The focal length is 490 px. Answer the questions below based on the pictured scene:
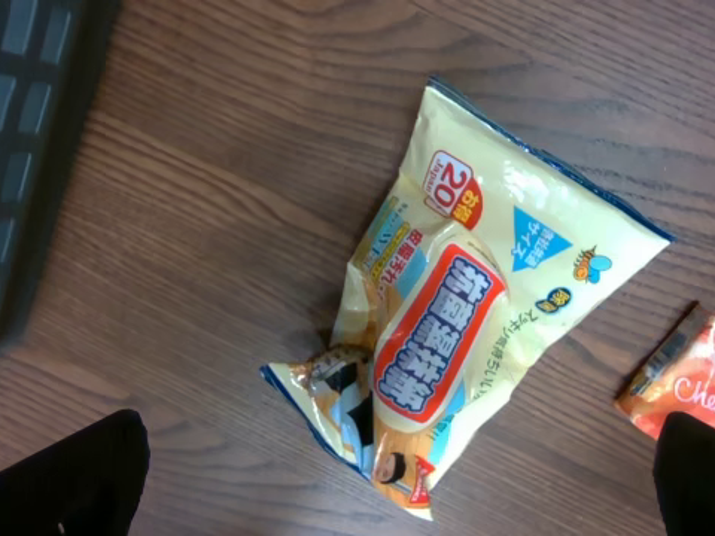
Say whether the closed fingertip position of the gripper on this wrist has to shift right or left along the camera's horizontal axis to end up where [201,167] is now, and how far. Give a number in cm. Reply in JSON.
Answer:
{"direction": "left", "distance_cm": 9.7}

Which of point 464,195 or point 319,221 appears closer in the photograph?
point 464,195

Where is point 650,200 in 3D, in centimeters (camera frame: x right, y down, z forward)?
(15.6, -3.6, 24.5)

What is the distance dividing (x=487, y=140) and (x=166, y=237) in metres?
0.200

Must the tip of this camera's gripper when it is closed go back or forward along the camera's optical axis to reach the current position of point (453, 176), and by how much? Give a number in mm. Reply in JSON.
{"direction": "forward", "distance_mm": 125}

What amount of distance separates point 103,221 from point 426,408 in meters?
0.227

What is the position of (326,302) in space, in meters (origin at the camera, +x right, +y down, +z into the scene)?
(-0.017, 0.021, 0.291)

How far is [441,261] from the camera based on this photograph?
227 millimetres

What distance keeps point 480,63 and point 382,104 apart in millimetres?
56

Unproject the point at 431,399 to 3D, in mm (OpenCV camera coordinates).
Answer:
(37, 65, 236)

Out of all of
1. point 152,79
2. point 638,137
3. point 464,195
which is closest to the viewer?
point 464,195

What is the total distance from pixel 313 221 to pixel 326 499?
0.181m

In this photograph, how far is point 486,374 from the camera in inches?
9.70

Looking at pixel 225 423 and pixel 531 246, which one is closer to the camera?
pixel 531 246

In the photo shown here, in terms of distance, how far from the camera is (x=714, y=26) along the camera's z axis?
22.6cm

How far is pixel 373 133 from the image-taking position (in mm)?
268

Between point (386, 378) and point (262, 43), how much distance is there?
19.3 cm

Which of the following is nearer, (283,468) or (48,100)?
(48,100)

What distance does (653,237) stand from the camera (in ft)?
0.718

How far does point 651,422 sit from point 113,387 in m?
0.326

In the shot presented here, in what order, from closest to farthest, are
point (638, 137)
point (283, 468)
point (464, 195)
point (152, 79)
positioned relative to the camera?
1. point (464, 195)
2. point (638, 137)
3. point (152, 79)
4. point (283, 468)

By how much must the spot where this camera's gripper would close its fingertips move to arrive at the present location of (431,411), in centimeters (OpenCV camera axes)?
(3.1, 3.7, 14.3)

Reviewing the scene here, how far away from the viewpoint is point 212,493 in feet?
1.085

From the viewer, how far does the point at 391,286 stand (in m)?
0.234

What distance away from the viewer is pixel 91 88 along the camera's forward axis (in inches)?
11.41

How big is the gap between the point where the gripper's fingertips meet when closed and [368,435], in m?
0.162

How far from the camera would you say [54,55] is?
9.51 inches
